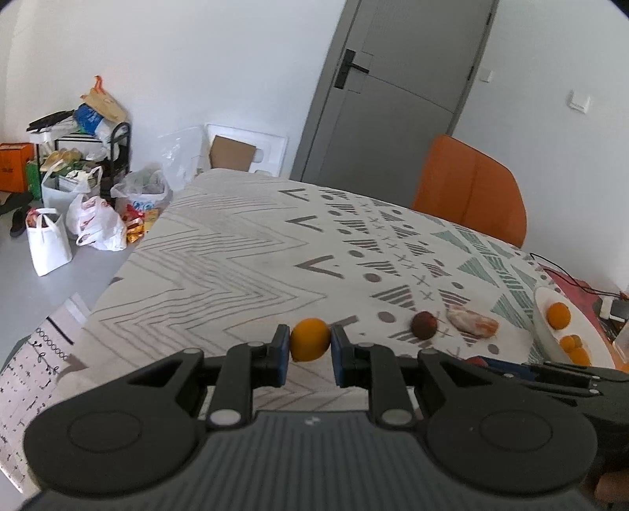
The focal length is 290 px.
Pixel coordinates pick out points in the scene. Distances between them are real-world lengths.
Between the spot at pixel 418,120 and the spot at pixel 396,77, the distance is 0.29 meters.
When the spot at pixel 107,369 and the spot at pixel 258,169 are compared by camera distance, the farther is the spot at pixel 258,169.
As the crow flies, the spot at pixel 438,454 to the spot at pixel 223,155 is 1.64 meters.
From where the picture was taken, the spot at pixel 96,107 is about 1.06 meters away.
